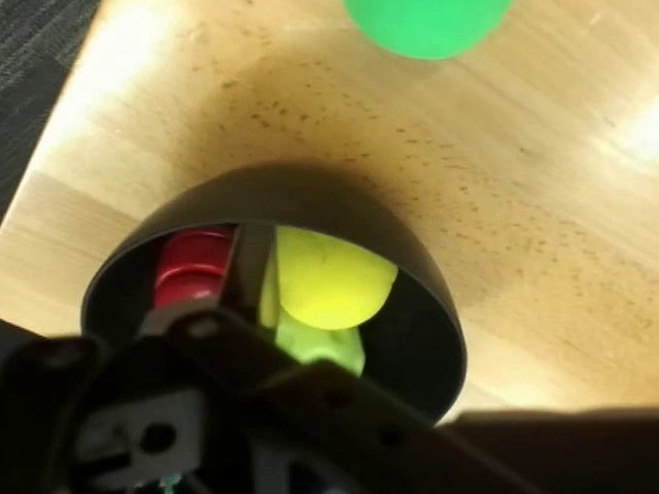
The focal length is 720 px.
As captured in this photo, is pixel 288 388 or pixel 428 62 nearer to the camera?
pixel 288 388

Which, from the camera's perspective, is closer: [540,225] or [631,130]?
[631,130]

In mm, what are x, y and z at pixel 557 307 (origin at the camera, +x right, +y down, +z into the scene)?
(119, 32, 370)

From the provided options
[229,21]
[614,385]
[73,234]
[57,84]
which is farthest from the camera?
[57,84]

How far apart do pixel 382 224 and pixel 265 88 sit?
0.244 ft

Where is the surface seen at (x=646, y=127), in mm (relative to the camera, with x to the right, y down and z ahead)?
(132, -50, 292)

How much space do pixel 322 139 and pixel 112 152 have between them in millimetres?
96

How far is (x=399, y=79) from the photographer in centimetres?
29.0

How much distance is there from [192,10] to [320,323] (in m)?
0.140

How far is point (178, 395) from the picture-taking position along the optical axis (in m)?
0.104

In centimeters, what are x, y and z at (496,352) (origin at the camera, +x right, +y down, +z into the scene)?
(9.4, 5.9, 40.1)

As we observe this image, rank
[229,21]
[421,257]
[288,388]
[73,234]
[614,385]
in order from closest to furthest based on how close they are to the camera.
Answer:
[288,388]
[229,21]
[421,257]
[73,234]
[614,385]

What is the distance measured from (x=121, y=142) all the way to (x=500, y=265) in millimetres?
188

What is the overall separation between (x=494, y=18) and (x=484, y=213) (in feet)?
0.437

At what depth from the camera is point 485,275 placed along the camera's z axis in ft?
1.179

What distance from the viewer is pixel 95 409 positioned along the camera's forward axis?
3.92 inches

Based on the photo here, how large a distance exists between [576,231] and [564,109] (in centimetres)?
6.8

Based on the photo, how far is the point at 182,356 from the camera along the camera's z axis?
0.107 metres

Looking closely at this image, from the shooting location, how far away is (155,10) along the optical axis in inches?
10.98

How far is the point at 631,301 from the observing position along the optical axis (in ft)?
1.184

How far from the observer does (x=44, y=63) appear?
1334mm

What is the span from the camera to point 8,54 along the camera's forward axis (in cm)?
133.0

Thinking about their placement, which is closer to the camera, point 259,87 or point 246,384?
point 246,384
